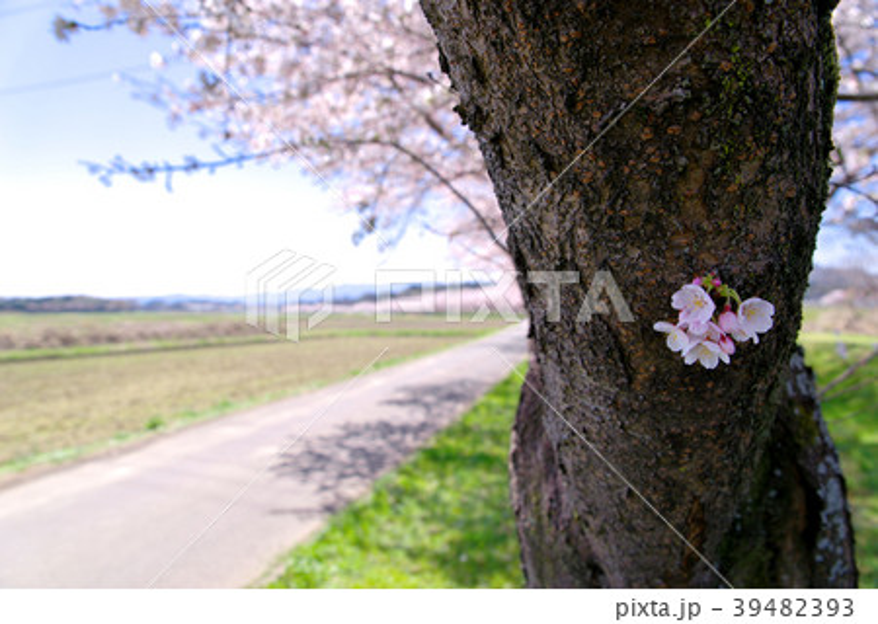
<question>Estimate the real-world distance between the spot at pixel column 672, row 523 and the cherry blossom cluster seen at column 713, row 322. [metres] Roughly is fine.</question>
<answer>0.22 metres</answer>
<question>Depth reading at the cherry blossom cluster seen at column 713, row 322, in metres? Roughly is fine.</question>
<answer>0.42 metres</answer>
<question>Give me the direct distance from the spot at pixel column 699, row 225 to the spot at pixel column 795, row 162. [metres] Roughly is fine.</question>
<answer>0.09 metres</answer>
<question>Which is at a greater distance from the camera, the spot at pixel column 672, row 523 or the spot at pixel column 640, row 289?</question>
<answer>The spot at pixel column 672, row 523</answer>
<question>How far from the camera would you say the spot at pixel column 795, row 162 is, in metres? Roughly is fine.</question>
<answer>0.43 metres</answer>
